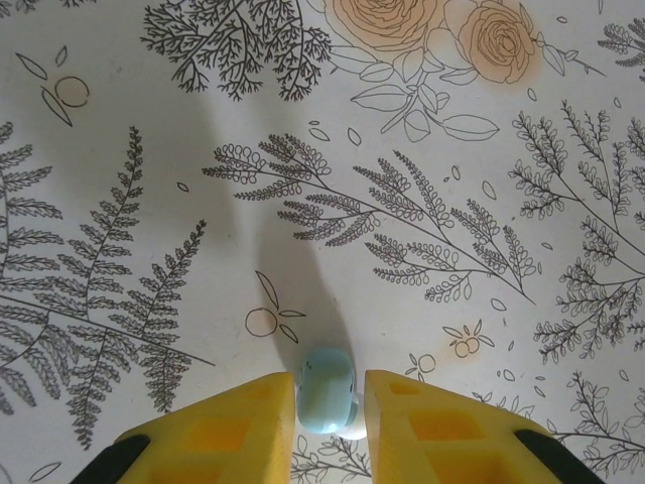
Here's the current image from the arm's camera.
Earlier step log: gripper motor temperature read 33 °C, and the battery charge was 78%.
How much distance separates the camera from the spot @ (x=328, y=401)? Answer: 0.102 m.
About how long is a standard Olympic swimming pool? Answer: A standard Olympic swimming pool is 50 metres long.
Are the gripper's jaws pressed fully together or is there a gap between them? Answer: There is a gap
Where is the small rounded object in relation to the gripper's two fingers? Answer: It is between the tips of the two fingers.
how far is it the spot @ (x=454, y=252) to the spot @ (x=328, y=401) Answer: 0.058 m.
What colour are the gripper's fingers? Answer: Yellow
How far does the camera sit from the floral tabletop @ (x=301, y=152)? Answer: 0.109 m.
Work out how far the spot @ (x=454, y=252) is from the camera's viewpoint. Answer: 0.122 m.
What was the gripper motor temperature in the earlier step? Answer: 33 °C
